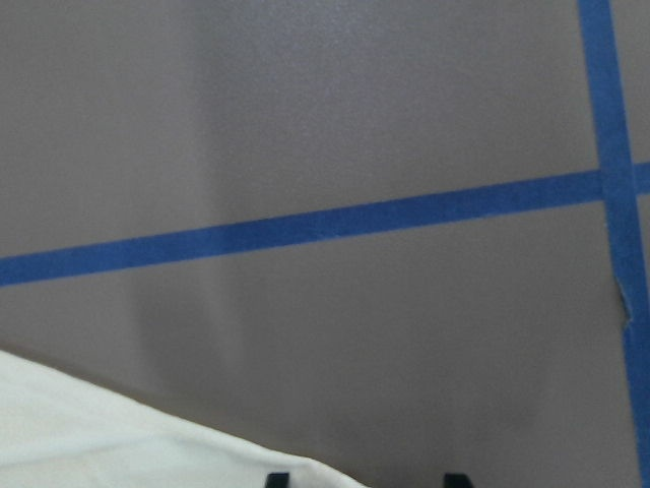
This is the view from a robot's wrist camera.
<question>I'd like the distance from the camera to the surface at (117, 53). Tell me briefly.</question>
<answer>0.162 m, roughly.</answer>
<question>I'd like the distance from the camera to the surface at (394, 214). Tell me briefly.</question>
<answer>0.155 m, roughly.</answer>
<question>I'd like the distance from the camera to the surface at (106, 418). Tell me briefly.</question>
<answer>0.161 m, roughly.</answer>
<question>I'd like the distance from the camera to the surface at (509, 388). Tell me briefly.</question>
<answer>0.153 m, roughly.</answer>
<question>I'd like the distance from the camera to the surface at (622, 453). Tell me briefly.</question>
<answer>0.151 m, roughly.</answer>
